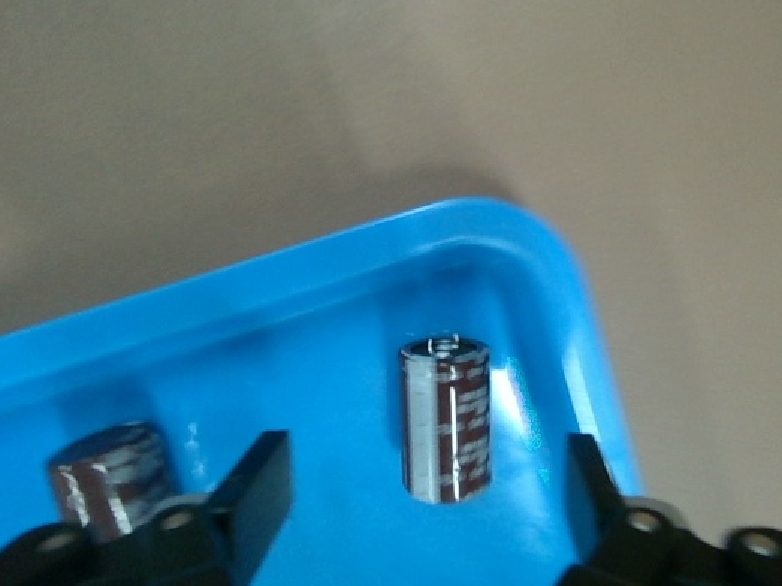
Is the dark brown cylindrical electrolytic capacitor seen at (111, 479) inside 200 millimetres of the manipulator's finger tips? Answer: Yes
